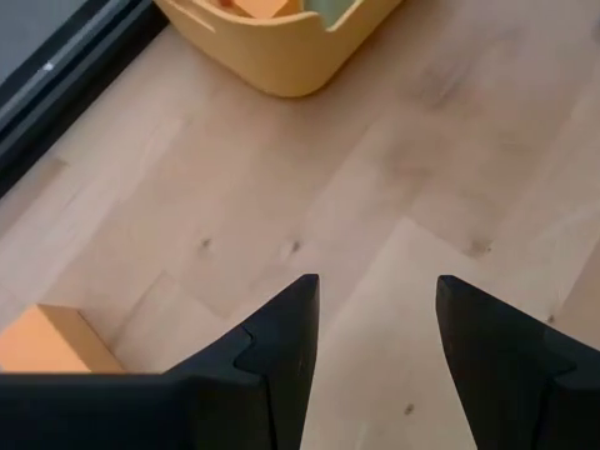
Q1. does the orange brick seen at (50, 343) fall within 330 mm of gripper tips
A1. Yes.

